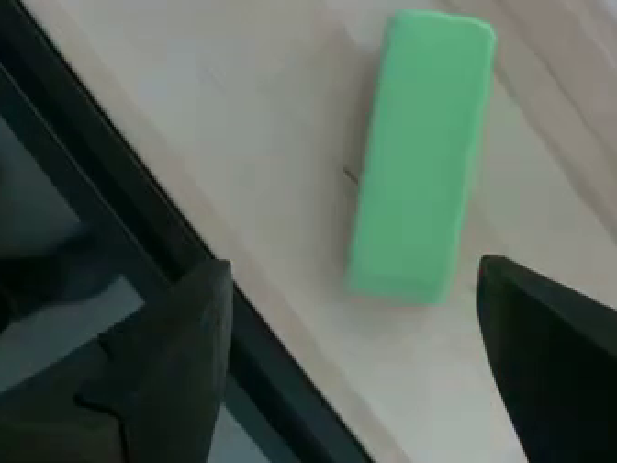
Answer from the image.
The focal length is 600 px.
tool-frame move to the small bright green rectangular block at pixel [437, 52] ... right: 1.4cm; up: 4.0cm; forward: 2.2cm
